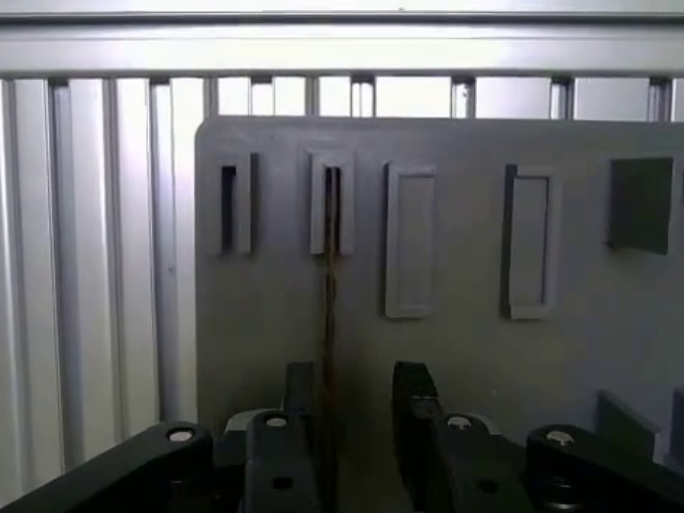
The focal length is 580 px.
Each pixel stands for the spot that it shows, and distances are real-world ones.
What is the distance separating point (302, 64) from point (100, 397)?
0.157 metres

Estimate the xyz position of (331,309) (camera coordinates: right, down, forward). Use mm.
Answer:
(-4, 20, 220)

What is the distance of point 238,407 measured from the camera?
22.7cm

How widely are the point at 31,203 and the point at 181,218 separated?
61 mm

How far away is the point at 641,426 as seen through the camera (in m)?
0.209

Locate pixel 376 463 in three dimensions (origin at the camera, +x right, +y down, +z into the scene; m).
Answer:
(0.013, 0.083, 0.235)

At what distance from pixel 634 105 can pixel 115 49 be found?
0.673 feet

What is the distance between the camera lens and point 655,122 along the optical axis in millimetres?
224

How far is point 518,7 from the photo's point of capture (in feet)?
0.725

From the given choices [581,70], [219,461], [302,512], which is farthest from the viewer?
[581,70]

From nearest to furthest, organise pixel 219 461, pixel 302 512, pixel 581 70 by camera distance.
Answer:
pixel 302 512, pixel 219 461, pixel 581 70

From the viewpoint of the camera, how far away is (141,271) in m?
0.226

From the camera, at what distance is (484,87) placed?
22.5 centimetres

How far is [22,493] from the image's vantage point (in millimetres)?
235

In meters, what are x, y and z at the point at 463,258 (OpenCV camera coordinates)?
(0.046, 0.001, 0.225)

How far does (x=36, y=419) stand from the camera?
23.1cm

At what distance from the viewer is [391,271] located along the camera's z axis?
21.7cm

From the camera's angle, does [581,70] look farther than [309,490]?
Yes

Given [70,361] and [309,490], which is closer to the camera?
[309,490]

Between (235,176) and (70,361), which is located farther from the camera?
(70,361)

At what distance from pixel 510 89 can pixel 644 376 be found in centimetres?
12.7

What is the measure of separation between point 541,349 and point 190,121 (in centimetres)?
16.5

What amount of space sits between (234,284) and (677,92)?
191mm
